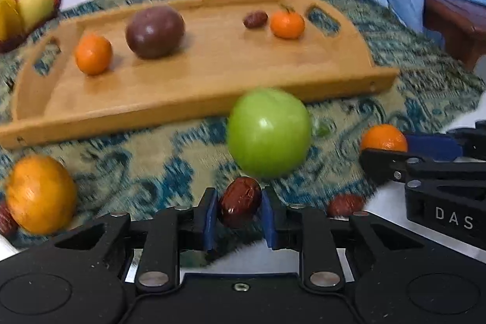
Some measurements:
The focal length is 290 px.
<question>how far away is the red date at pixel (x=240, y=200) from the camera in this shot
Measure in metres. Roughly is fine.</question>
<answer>Somewhere near 0.13 m.</answer>
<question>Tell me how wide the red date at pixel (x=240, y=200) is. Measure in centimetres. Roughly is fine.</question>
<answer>It's about 2 cm across.</answer>
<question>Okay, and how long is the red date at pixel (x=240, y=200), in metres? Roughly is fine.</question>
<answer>Around 0.03 m long.</answer>
